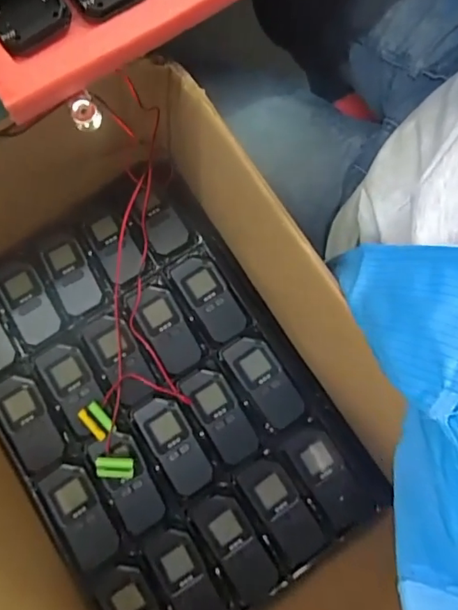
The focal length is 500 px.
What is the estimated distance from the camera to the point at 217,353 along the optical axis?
2.192 feet

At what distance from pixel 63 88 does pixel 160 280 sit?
14.34 inches

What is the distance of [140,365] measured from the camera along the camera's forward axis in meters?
0.655

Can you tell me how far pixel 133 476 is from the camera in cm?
64.8

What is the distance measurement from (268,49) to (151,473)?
66.1 centimetres

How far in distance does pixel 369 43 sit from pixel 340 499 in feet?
1.787

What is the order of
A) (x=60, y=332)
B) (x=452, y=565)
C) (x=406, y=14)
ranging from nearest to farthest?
(x=452, y=565) < (x=406, y=14) < (x=60, y=332)

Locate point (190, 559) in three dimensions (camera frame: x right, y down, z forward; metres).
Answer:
(-0.053, 0.277, 0.660)

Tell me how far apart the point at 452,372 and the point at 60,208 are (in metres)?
0.500

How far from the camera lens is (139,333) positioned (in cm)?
65.3

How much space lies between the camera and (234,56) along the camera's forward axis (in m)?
0.769

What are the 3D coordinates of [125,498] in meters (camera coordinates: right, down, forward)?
(-0.130, 0.215, 0.651)

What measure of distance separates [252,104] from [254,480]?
453mm

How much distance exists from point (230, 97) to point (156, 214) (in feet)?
0.615

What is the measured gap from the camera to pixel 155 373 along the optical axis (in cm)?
66.2

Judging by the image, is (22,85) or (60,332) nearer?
(22,85)

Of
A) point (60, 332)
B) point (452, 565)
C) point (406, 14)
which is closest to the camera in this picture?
point (452, 565)

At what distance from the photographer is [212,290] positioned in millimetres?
657

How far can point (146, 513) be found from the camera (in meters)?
0.654

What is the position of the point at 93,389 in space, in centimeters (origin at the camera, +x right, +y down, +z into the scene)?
(-17.4, 9.4, 64.3)

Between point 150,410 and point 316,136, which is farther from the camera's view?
point 150,410

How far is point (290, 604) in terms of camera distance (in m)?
0.639
